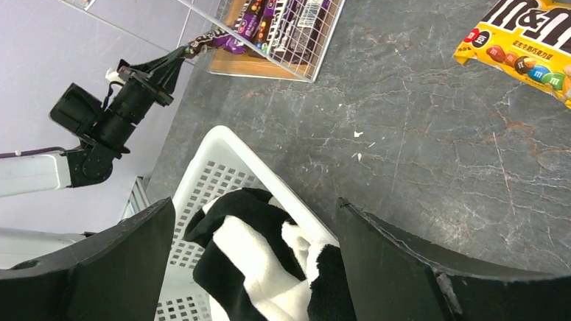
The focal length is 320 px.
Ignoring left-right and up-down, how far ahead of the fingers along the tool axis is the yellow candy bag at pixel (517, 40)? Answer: Along the tool axis, the yellow candy bag sits beyond the tool tip by 12.4 cm.
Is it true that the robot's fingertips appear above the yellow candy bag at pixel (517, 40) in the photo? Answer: No.
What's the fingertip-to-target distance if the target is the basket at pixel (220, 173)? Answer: The gap from the gripper tips to the basket at pixel (220, 173) is around 24.5 cm.
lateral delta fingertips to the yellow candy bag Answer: Laterally, the yellow candy bag lies away from the gripper tips by 18.0 cm right.
